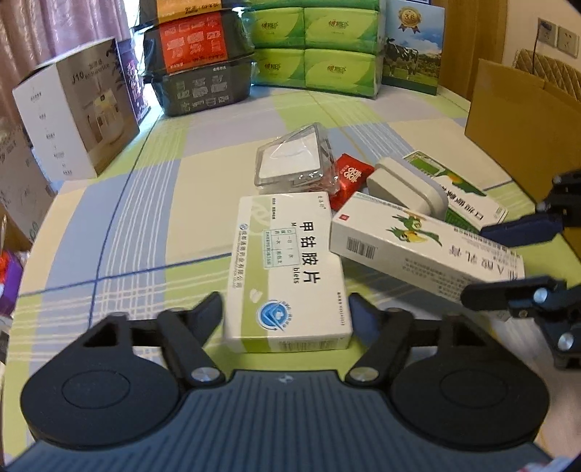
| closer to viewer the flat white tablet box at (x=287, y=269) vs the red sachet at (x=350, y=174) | the flat white tablet box |
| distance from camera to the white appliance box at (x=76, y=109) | 24.3 cm |
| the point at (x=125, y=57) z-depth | 32.6 cm |
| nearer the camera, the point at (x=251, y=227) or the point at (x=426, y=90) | the point at (x=251, y=227) |
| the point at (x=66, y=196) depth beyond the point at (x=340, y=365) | 14.3 cm |
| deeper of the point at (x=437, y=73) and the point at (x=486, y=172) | the point at (x=437, y=73) |
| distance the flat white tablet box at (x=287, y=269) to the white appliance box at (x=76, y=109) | 33.0 cm |
